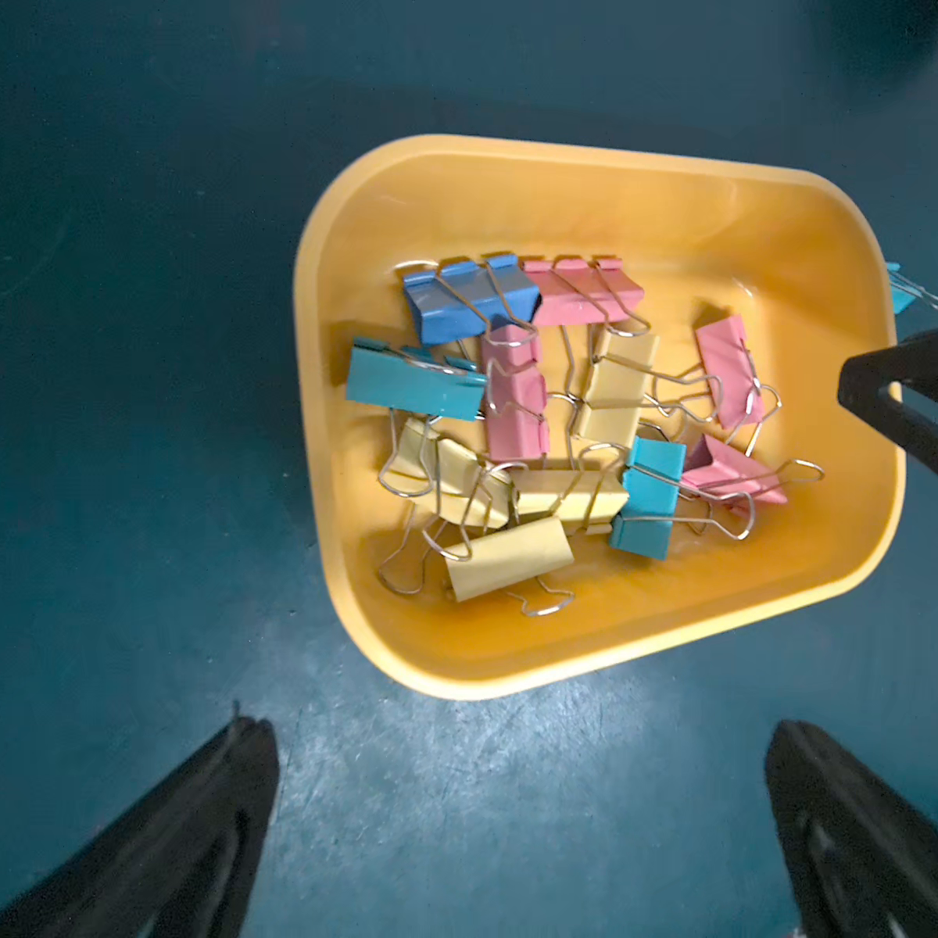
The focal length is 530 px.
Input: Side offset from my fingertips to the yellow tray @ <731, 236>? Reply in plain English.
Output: The left-right offset of the yellow tray @ <731, 236> with respect to the end effector is 9.4 cm right.
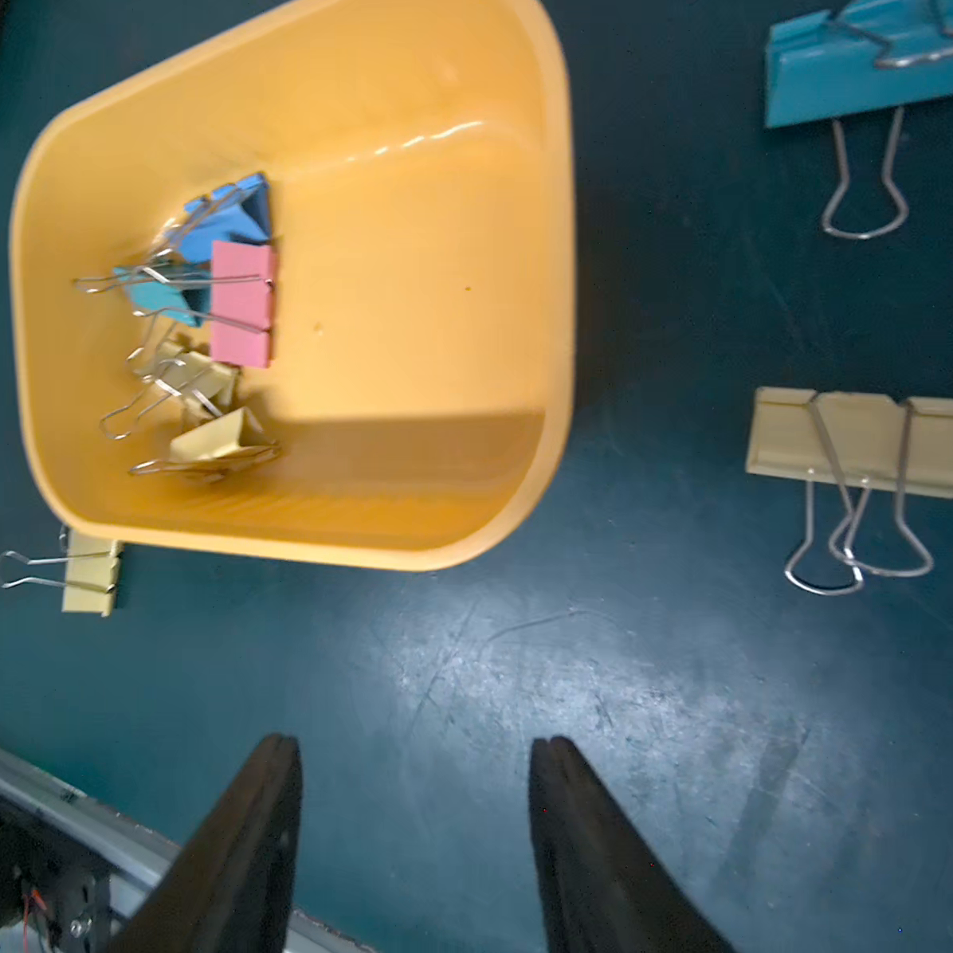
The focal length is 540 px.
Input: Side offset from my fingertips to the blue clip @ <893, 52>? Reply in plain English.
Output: The left-right offset of the blue clip @ <893, 52> with respect to the end effector is 13.3 cm right.
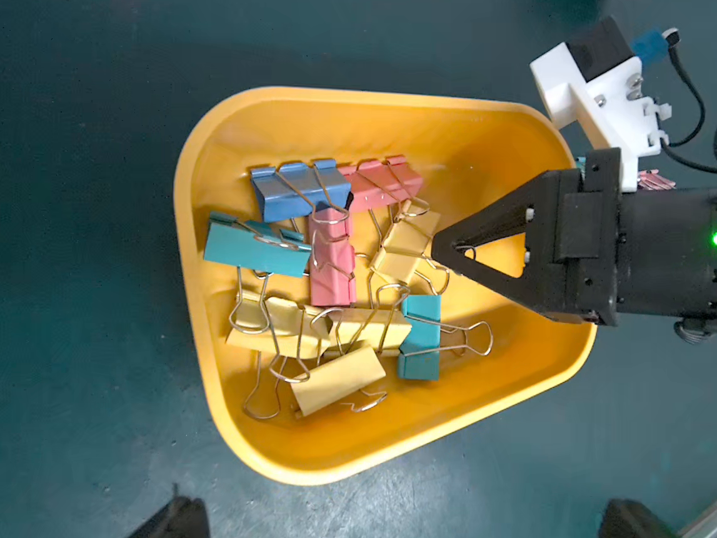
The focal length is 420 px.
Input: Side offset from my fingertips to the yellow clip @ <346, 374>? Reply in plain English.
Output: The left-right offset of the yellow clip @ <346, 374> with respect to the end effector is 3.2 cm left.
